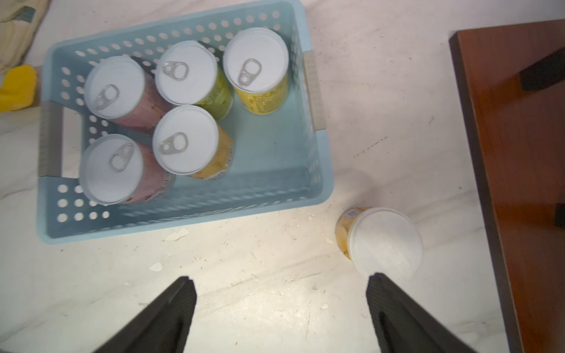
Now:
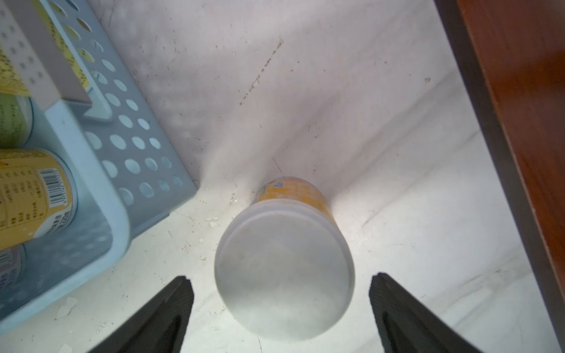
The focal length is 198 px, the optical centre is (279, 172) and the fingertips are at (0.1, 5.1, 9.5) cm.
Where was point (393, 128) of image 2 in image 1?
[436, 206]
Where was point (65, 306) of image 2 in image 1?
[176, 234]
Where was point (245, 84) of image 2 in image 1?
[360, 148]
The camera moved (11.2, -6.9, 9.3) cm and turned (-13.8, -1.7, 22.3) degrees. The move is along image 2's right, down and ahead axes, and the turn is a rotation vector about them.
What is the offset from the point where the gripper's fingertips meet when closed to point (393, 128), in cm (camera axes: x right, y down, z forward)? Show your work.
Same point in image 1: (436, 206)
Lens distortion: small
With the camera's turn undone = (436, 206) rotated by (13.8, 1.7, -22.3) degrees = (442, 93)
Disparity in x = 442 - 393 = 49 px
Pixels from centre = 442 - 279 = 163 px
Depth = (focal length * move right - pixels from centre * move ahead) / disparity = (198 * 11.2 - 163 * 9.3) / 49 = (2217.6 - 1515.9) / 49 = 701.7 / 49 = 14.3 cm
Right of the camera: about 8.3 cm
Down from the camera: about -3.0 cm
From the fingertips = (right, down, depth) - fingertips = (8.3, -3.0, 14.3) - (0.1, 5.1, 9.5) = (8.2, -8.1, 4.8) cm
Between the fingers? no
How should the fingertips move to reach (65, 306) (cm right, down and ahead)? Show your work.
Same point in image 1: (176, 234)
Lens distortion: small
With the camera's turn undone = (176, 234) rotated by (13.8, 1.7, -22.3) degrees = (209, 215)
Disparity in x = 209 - 65 = 144 px
Pixels from centre = 209 - 279 = -70 px
Depth = (focal length * move right - pixels from centre * move ahead) / disparity = (198 * 11.2 - (-70) * 9.3) / 144 = (2217.6 - (-651)) / 144 = 2868.6 / 144 = 19.9 cm
Right of the camera: about -21.5 cm
Down from the camera: about 12.7 cm
From the fingertips = (right, down, depth) - fingertips = (-21.5, 12.7, 19.9) - (0.1, 5.1, 9.5) = (-21.6, 7.6, 10.4) cm
Between the fingers? no
